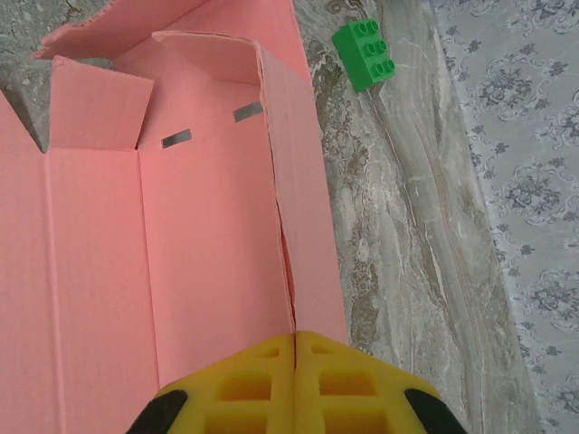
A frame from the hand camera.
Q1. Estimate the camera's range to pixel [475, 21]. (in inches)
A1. 14.7 inches

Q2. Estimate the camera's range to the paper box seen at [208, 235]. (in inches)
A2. 5.8 inches

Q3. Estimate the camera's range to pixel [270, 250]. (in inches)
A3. 5.3 inches

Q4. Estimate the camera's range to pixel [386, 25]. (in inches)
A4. 12.6 inches

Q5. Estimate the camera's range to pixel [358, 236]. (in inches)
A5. 10.3 inches

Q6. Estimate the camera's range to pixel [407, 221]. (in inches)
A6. 11.7 inches

